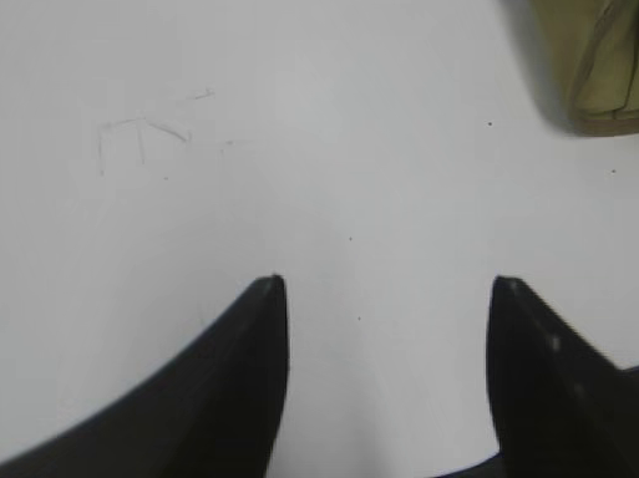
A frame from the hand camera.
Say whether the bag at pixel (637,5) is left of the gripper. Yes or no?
no

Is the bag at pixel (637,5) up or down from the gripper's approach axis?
up

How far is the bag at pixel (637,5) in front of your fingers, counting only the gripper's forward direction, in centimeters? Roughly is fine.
22

